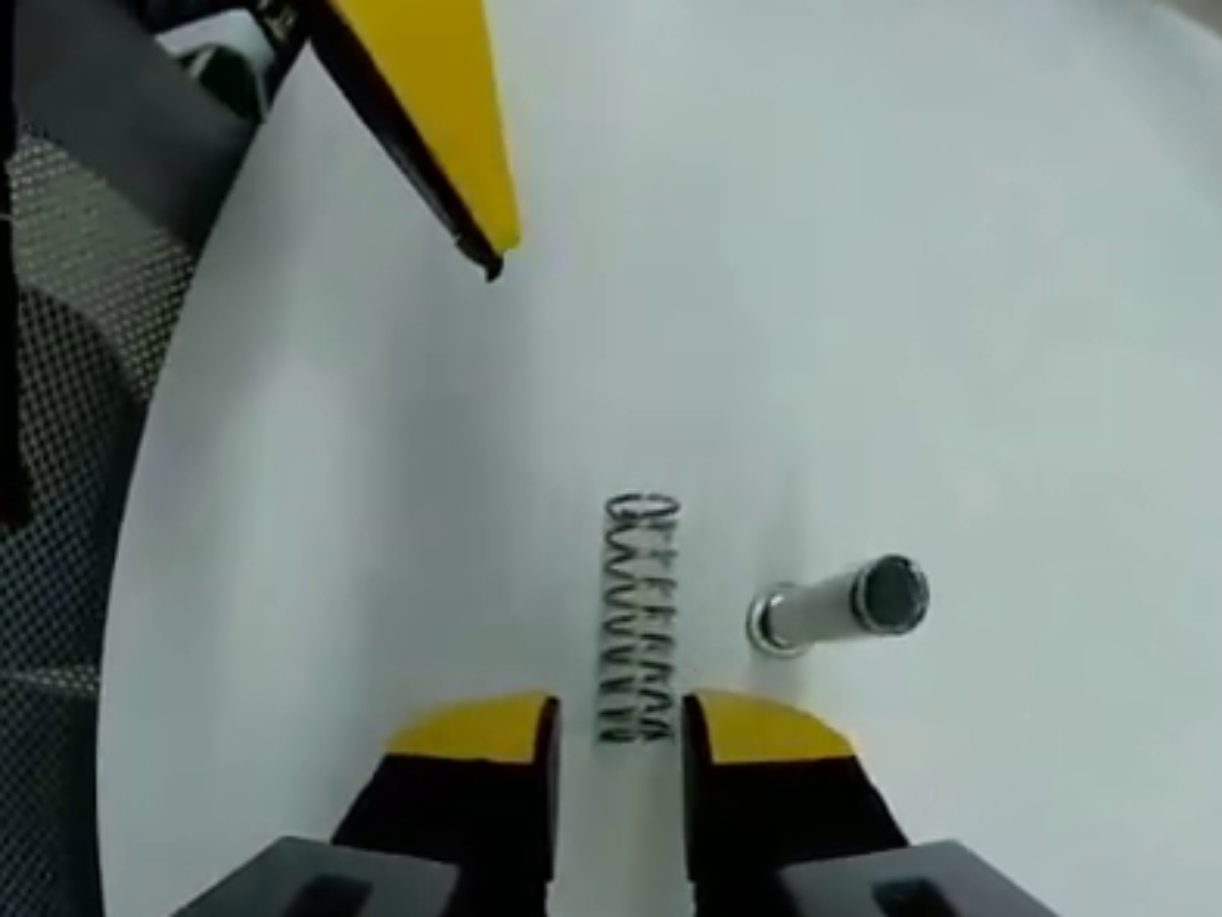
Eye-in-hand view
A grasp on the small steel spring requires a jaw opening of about 1.6 centimeters.
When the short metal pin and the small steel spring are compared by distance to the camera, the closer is the short metal pin.
